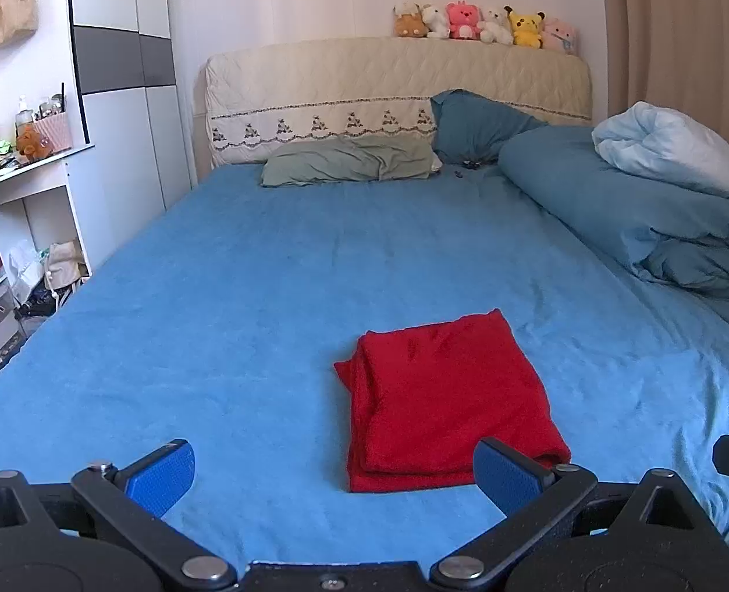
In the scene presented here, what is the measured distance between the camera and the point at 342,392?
49.7cm

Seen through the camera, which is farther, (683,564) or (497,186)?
(497,186)

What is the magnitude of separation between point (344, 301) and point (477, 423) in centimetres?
33.1

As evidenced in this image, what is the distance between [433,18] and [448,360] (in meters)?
1.762

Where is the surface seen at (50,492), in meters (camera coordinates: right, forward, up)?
(-0.074, 0.074, -0.044)

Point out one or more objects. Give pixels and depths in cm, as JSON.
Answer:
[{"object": "quilted cream headboard", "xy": [395, 95], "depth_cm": 174.4}, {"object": "flat sage-green pillow", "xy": [349, 165], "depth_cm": 148.4}, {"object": "red garment", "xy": [445, 399], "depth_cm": 46.4}, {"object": "blue bed sheet", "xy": [233, 313], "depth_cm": 67.8}]

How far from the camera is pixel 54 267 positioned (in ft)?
3.447

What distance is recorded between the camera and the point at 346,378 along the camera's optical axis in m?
0.517

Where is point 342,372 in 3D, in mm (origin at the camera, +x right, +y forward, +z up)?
(-27, 525, -93)

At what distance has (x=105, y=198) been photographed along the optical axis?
115.0cm

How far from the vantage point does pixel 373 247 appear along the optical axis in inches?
35.74

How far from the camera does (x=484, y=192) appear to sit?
1.291 m

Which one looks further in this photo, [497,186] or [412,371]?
[497,186]

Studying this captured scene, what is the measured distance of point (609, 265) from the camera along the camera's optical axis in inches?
31.66

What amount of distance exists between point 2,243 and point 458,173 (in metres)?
1.579

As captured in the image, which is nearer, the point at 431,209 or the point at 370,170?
the point at 431,209

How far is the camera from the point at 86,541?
54 mm

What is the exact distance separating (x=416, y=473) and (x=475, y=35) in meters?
1.938
